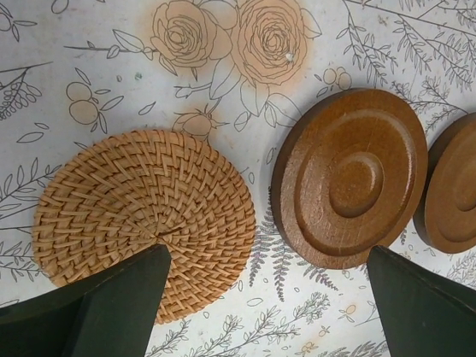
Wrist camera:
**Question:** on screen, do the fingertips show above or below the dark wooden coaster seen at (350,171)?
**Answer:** The fingertips appear below the dark wooden coaster seen at (350,171) in the picture.

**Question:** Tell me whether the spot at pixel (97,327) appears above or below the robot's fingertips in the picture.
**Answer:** In the picture, the spot at pixel (97,327) is below the robot's fingertips.

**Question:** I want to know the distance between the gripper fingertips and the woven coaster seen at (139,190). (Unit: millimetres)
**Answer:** roughly 63 millimetres

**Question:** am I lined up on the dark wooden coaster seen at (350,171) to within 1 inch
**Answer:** no

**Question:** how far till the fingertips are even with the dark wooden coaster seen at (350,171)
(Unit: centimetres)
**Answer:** That'd be 6.3 centimetres.

